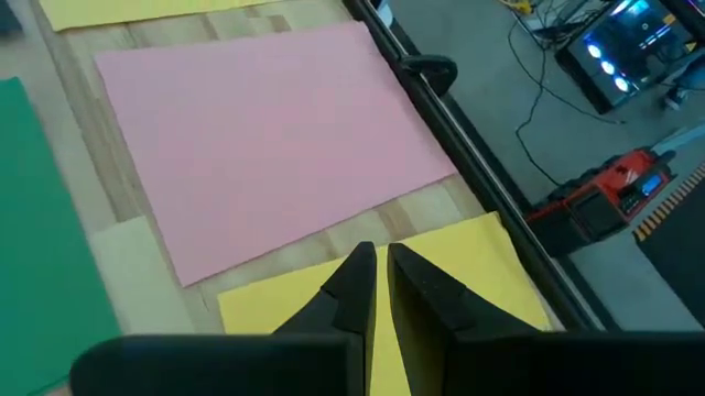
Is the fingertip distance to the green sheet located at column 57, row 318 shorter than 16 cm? no
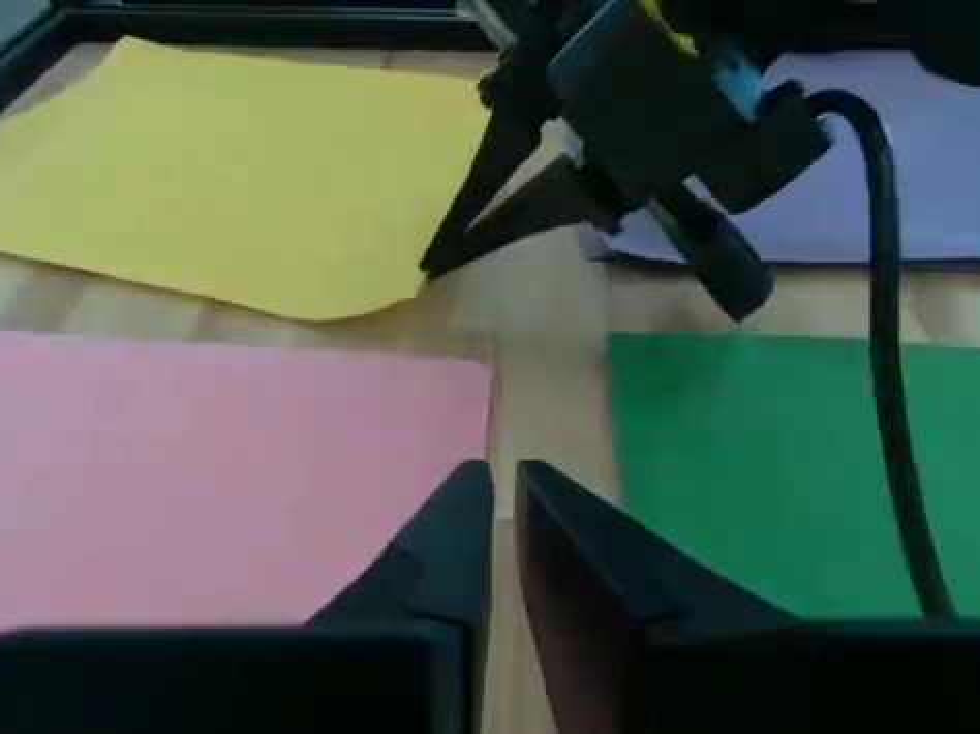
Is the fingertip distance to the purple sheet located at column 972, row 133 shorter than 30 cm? no
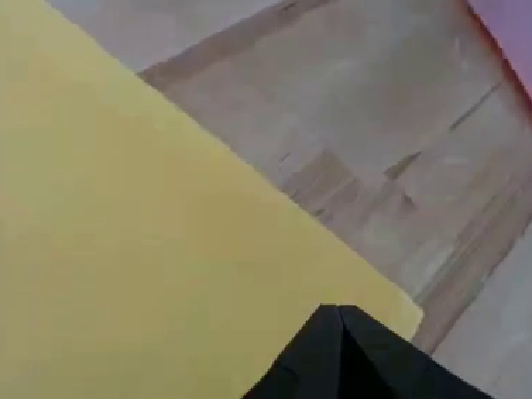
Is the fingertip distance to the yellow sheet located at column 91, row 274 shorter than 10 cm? yes
